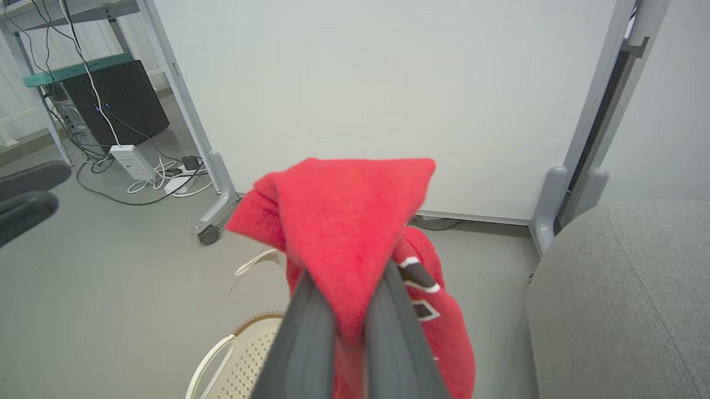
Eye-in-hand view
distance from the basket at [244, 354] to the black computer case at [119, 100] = 73 inches.
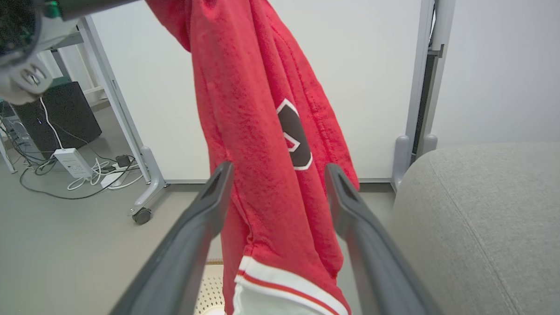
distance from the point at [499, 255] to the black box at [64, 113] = 91 inches.
